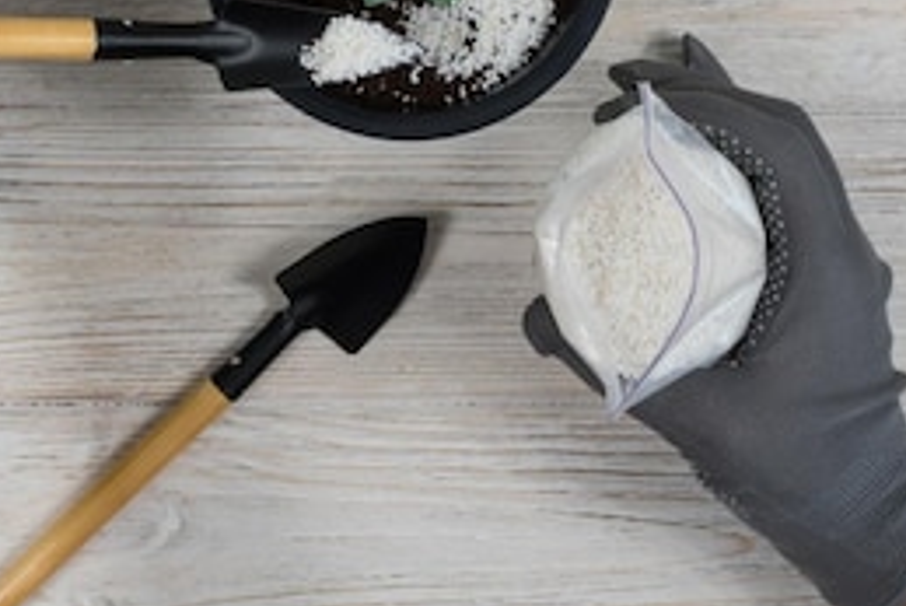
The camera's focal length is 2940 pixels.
[request] What's the plastic bag of white sand's width?
[reply] Best guess: 0.097 m.
[request] Camera-to-gray gardening glove at pixel [799, 369] range?
[reply] Estimated at 0.949 m.
[request] I want to know how far the gray gardening glove at pixel [799, 369] is from the plastic bag of white sand at pixel [648, 253].
[reply] Straight line: 0.083 m.
